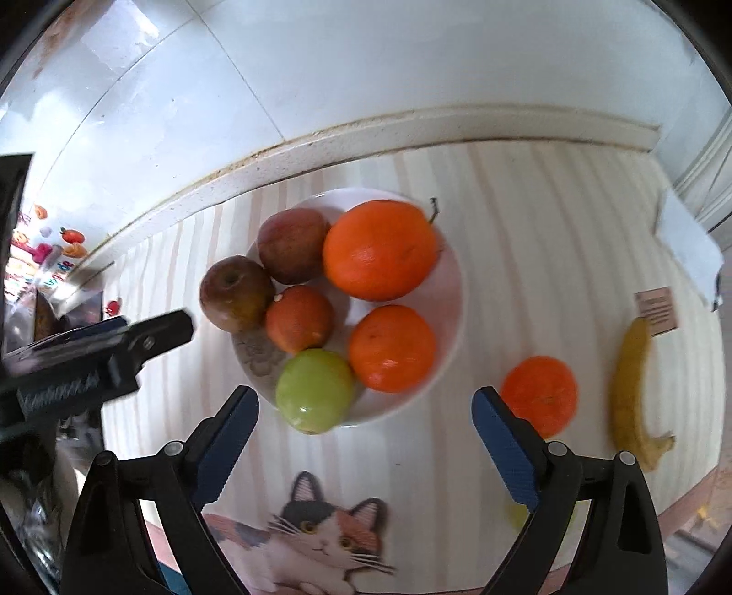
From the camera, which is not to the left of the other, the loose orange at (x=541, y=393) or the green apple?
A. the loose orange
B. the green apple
A
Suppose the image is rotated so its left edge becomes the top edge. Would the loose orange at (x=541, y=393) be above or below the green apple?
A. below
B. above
A
